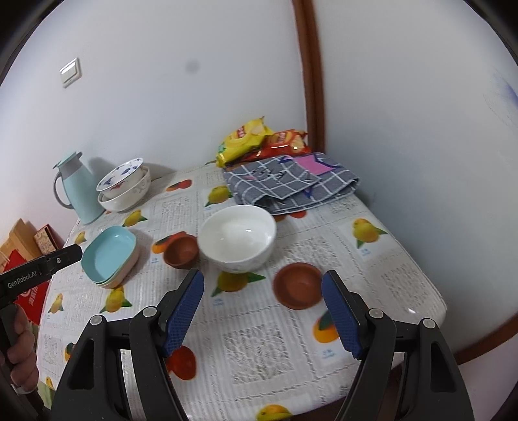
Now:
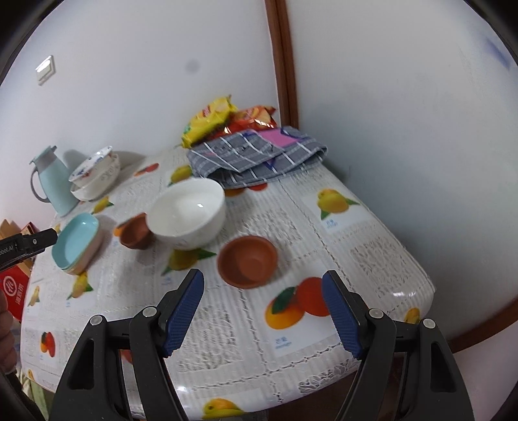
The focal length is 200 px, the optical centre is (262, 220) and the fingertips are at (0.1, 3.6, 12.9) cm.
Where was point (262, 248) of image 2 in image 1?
[310, 274]
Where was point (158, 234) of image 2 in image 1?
[214, 259]
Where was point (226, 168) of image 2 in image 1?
[270, 195]
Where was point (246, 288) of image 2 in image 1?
[297, 309]
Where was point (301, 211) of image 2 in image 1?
[339, 240]
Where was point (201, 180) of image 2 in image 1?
[249, 207]
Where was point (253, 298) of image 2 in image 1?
[302, 317]
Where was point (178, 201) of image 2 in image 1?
[226, 225]
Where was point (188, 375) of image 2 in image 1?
[243, 387]
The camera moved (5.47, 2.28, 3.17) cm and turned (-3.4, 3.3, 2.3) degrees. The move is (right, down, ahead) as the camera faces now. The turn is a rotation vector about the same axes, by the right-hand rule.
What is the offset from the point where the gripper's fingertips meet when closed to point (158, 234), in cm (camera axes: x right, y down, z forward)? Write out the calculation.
In image 1: (214, 259)
Lens distortion: too large to triangulate
Estimated depth ≈ 22.7 cm
Right of the camera ≈ -13.1 cm
Down from the camera ≈ 1.7 cm
Offset = (right, down, depth) - fingertips = (-13.1, 1.7, 22.7) - (0.1, 3.6, 12.9) = (-13.2, -1.9, 9.8) cm
Between the fingers? no
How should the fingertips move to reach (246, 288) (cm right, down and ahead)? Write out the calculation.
In image 1: (297, 309)
Lens distortion: too large to triangulate
Estimated depth ≈ 21.3 cm
Right of the camera ≈ -1.8 cm
Down from the camera ≈ 7.6 cm
Offset = (right, down, depth) - fingertips = (-1.8, 7.6, 21.3) - (0.1, 3.6, 12.9) = (-1.9, 4.0, 8.4) cm
Between the fingers? no
